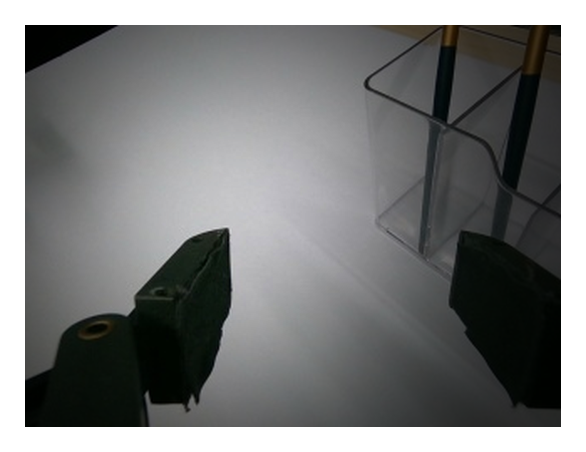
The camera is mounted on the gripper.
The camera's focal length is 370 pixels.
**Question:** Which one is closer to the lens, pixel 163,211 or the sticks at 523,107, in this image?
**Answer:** The sticks at 523,107

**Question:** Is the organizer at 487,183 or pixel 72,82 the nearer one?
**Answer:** The organizer at 487,183

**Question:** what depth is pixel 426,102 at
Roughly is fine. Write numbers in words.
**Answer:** Nineteen centimetres

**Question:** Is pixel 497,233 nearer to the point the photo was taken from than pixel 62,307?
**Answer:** Yes

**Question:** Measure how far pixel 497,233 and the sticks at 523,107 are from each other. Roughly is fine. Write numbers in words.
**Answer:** Five centimetres

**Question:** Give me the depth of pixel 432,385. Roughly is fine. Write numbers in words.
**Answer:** Seventeen centimetres

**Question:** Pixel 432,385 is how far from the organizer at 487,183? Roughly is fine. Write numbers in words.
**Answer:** Ten centimetres

